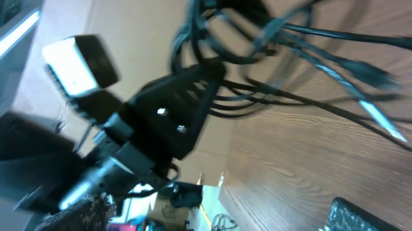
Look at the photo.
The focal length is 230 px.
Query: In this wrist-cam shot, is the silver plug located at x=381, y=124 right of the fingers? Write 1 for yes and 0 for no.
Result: 1
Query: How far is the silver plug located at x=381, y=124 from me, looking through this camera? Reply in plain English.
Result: The camera's distance to the silver plug located at x=381, y=124 comes out to 41.6 cm.
